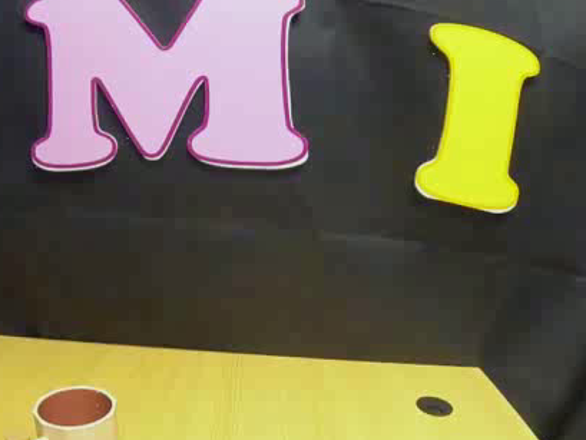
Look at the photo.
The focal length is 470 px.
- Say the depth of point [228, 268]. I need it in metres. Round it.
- Approximately 0.65 metres.
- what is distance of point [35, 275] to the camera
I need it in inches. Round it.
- Approximately 25 inches.
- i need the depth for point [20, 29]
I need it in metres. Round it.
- Approximately 0.51 metres.
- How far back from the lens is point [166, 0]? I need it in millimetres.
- Approximately 529 millimetres.
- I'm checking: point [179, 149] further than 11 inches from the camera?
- Yes.
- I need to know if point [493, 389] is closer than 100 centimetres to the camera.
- Yes.
